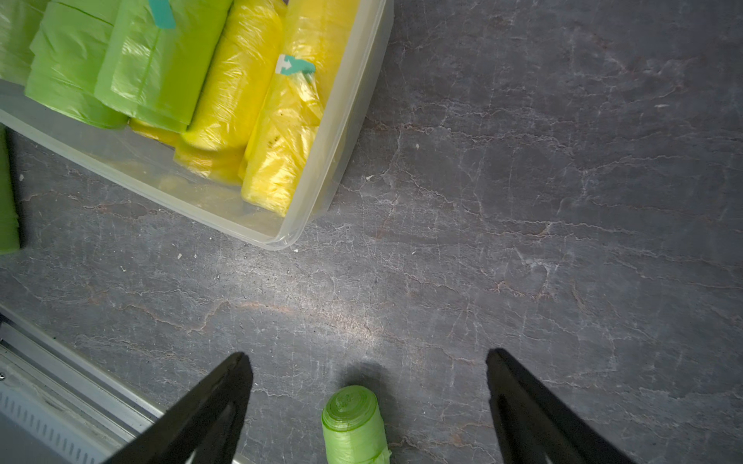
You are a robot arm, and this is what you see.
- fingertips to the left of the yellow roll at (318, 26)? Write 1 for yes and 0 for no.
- 0
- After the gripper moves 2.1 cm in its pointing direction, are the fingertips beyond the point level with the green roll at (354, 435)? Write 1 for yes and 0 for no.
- 0
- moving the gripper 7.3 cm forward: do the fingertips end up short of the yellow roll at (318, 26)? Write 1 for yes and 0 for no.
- 1
